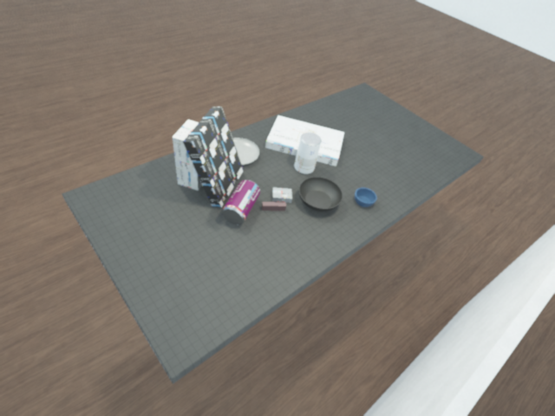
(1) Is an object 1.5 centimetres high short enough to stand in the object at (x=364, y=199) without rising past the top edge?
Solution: yes
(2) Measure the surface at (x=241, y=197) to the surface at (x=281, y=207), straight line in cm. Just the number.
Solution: 12.8
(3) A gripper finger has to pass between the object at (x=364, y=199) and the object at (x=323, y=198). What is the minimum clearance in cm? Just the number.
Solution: 4.7
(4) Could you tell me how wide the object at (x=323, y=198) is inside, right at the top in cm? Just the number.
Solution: 12.7
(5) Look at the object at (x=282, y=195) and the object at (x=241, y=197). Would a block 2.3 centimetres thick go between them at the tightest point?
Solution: yes
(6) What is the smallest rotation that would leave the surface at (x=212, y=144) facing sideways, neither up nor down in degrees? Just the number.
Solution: 20
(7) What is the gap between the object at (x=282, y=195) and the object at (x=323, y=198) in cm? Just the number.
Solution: 2.2
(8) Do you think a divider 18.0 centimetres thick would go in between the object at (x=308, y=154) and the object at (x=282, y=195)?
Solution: no
